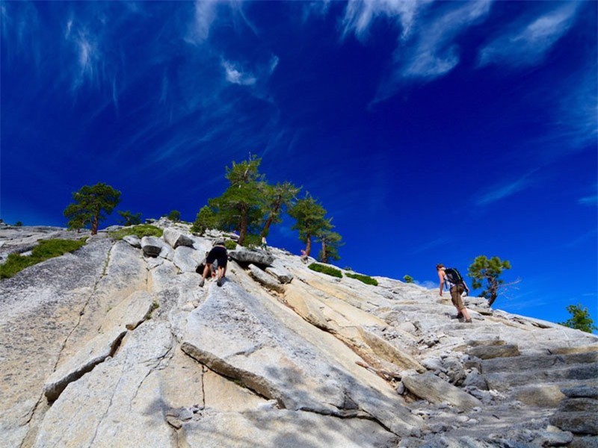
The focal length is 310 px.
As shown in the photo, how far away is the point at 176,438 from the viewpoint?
5.99 metres

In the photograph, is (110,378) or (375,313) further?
(375,313)

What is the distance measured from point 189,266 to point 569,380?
1616 cm

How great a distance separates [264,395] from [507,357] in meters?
9.74

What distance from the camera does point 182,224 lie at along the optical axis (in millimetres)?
60281

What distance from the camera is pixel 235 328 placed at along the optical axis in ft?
32.7

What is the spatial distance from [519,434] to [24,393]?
11085 mm

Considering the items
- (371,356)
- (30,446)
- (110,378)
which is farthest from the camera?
(371,356)

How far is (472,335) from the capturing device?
14227mm

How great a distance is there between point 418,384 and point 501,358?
4.07 m

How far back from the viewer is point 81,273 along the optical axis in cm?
1360

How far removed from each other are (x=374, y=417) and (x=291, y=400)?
6.92 feet

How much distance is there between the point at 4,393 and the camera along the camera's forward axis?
24.1ft

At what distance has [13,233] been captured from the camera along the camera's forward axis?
46062mm

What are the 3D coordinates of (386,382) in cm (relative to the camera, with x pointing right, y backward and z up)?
(300, -1061, -543)

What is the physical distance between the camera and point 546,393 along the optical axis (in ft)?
28.9

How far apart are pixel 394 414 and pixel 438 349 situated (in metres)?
6.88

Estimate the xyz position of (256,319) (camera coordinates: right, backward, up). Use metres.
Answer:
(-1.45, -10.46, -3.23)

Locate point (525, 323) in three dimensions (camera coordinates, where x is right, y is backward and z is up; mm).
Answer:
(14835, -20312, -6526)

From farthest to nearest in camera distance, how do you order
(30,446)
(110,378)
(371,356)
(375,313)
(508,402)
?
(375,313)
(371,356)
(508,402)
(110,378)
(30,446)

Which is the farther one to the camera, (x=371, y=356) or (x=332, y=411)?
(x=371, y=356)

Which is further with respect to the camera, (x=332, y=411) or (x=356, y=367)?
(x=356, y=367)

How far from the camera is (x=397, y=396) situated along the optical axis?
379 inches
